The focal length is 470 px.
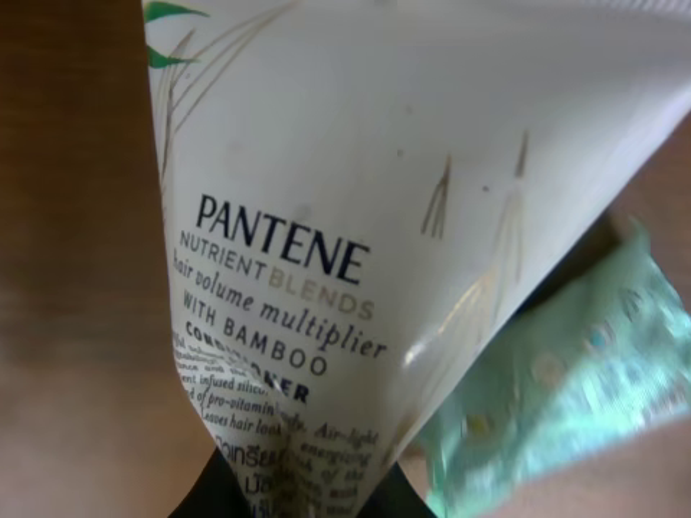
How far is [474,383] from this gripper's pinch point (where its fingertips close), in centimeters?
9.9

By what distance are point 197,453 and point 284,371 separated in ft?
0.509

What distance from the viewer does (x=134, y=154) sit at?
6.33 inches

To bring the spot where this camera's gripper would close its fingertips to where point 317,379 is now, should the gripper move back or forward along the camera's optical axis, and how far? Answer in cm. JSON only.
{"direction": "back", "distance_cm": 1.7}

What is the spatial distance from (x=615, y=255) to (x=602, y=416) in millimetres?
58

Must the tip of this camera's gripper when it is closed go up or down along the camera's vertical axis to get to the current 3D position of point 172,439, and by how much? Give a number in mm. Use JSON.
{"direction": "down", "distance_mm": 47}

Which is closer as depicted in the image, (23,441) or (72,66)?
(72,66)

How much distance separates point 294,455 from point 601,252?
0.520ft

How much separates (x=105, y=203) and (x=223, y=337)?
11.4 centimetres

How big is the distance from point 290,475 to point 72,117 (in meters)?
0.144

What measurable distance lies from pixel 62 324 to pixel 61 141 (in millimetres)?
73

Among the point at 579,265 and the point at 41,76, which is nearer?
the point at 41,76

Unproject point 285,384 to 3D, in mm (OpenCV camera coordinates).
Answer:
(-10, 21, 79)

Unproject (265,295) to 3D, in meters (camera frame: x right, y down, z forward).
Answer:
(-0.014, 0.006, 0.079)

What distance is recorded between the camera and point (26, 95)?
0.495 ft

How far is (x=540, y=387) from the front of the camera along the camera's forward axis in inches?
6.52

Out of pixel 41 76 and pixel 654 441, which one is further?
pixel 654 441

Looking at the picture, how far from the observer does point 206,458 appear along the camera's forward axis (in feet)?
0.677

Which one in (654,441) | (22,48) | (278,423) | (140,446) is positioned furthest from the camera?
(654,441)

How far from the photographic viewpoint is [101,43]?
0.487ft

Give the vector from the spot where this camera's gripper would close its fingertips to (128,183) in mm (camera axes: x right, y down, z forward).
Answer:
(-70, -62, 69)

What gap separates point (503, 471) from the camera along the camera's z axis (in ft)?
0.543

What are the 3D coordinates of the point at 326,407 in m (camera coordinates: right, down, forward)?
(-0.003, 0.025, 0.078)

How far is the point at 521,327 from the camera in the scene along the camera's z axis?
0.177 m

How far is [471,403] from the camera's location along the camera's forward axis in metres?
0.173

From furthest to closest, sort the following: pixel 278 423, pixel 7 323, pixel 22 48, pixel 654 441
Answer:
pixel 654 441 > pixel 7 323 > pixel 22 48 > pixel 278 423

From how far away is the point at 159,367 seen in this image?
0.189 metres
